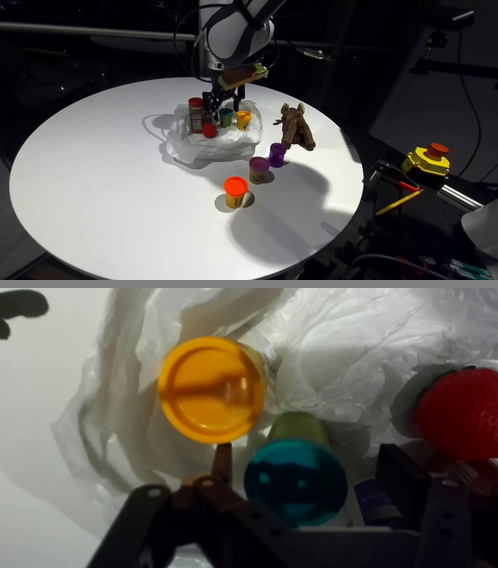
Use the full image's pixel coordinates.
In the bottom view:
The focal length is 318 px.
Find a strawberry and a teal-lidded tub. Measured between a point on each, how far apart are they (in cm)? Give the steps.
Strawberry: pixel (471, 413), depth ≈ 14.1 cm
Teal-lidded tub: pixel (296, 482), depth ≈ 15.2 cm
Offset in the image plane ≈ 8.3 cm
Depth offset = 15.2 − 14.1 = 1.1 cm
Distance = √(offset in the image plane² + depth offset²) = √(8.3² + 1.1²) = 8.4 cm
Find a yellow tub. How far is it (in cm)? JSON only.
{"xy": [211, 390], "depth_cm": 14.5}
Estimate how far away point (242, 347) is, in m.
0.143
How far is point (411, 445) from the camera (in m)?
0.188
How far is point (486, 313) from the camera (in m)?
0.160
